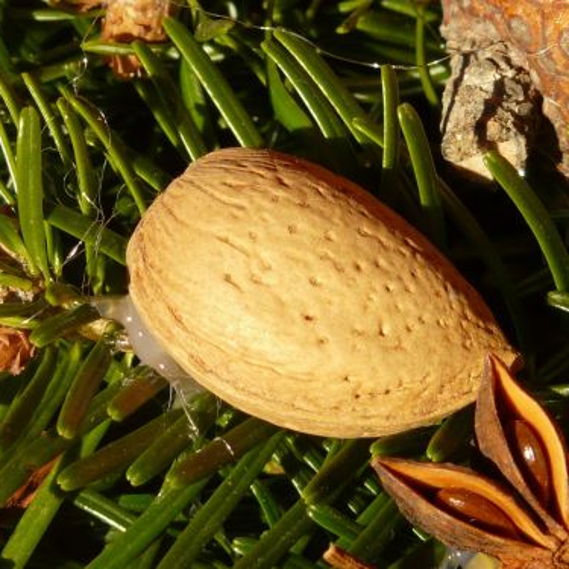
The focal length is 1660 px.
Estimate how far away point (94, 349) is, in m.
0.152
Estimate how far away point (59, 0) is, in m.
0.167
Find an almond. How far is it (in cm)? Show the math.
Pixel: (305, 298)
Edges: (144, 219), (478, 383)
Apparent size = sqrt((478 - 144)^2 + (383 - 219)^2) = 372 px
Actual size: about 3.1 cm
Distance = focal length * actual size / apparent size = 1660 * 3.1 / 372 = 13.8 cm
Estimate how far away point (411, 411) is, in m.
0.139
